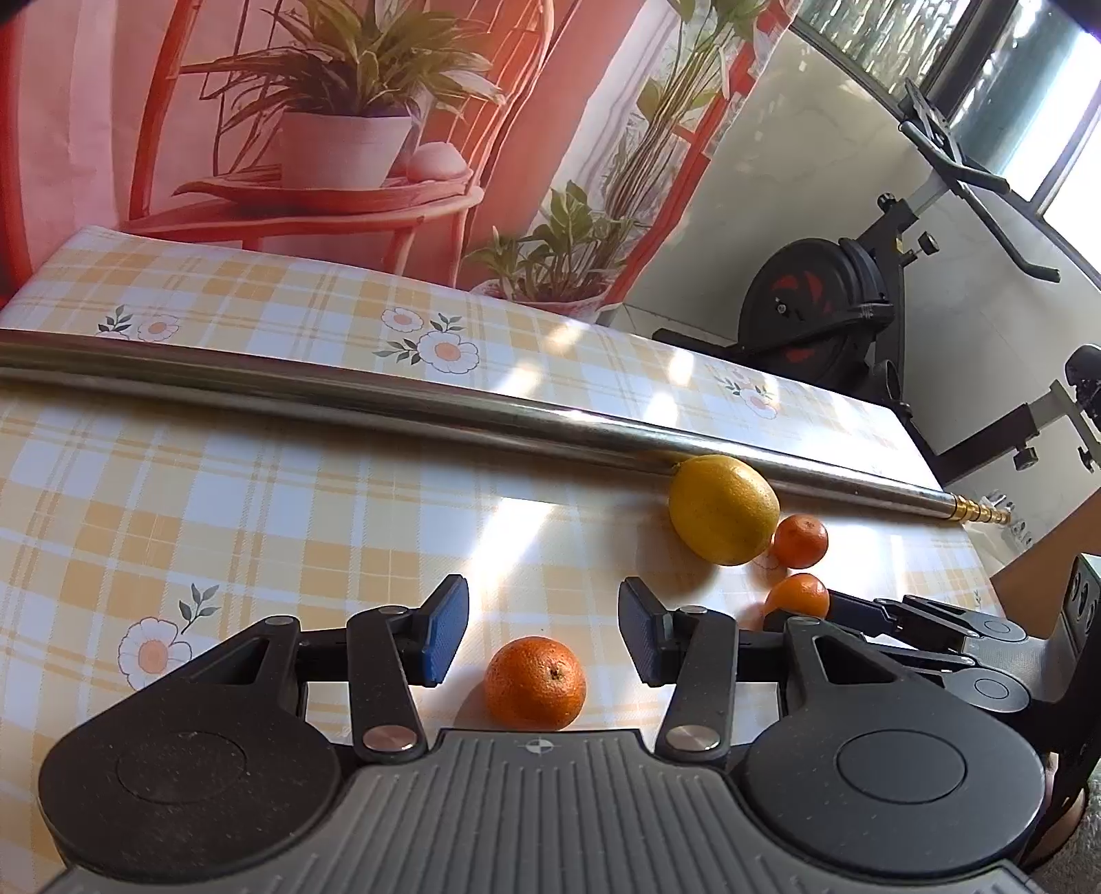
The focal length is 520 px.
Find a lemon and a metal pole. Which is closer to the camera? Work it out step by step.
Lemon: pixel (724, 510), depth ≈ 24.4 cm
Metal pole: pixel (200, 377), depth ≈ 19.9 cm
Compare the depths: 19.9 < 24.4
Closer to the camera: metal pole
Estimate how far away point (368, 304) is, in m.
0.309
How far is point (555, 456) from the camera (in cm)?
26.8
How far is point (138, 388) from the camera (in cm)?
19.0
